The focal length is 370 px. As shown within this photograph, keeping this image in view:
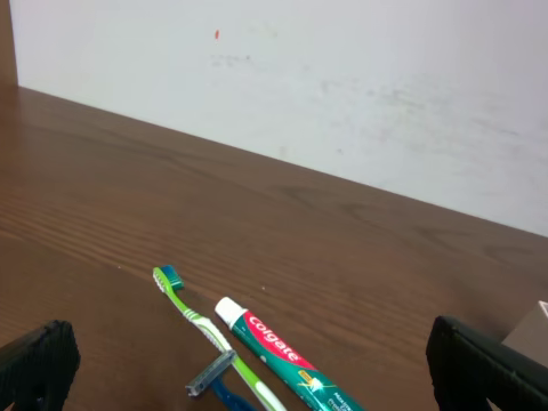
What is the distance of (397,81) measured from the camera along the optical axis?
0.55 meters

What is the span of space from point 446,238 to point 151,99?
0.51m

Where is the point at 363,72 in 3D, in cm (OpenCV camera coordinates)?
(12.8, -19.2, 54.6)

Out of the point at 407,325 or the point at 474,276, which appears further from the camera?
the point at 474,276

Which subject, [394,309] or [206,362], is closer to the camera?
[206,362]

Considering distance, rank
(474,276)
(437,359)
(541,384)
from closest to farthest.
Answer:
(541,384), (437,359), (474,276)

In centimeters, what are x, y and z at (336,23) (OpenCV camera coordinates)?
(8.5, -25.3, 52.1)

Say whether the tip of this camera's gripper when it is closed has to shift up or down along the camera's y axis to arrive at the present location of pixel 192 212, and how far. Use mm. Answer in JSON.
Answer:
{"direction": "up", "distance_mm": 25}

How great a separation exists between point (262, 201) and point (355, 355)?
240 mm

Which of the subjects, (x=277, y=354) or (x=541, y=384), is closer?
(x=541, y=384)

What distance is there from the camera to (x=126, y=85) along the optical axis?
1.992 ft

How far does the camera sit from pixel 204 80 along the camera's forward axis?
58.4 centimetres

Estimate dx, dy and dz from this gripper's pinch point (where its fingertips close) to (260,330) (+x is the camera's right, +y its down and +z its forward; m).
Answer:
(-0.002, 0.062, 0.191)

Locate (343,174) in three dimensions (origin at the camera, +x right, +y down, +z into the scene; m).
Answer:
(0.112, -0.052, 0.625)

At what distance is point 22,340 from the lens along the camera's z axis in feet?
0.24

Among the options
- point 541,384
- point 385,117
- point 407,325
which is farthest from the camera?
point 385,117

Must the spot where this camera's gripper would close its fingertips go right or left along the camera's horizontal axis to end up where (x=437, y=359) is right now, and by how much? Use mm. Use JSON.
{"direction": "right", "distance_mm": 49}

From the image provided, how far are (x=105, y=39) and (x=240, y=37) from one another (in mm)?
225

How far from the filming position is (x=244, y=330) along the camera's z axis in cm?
28.7

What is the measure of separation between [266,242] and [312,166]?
241mm

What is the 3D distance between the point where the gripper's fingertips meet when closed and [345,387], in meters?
0.23

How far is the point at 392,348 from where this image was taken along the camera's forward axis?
0.34 metres

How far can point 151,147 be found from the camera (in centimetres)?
55.6

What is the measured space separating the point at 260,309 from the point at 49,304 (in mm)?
175

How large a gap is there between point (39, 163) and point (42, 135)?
90 millimetres

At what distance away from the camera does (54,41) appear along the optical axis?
58.9 centimetres

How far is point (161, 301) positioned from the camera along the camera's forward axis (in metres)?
0.31
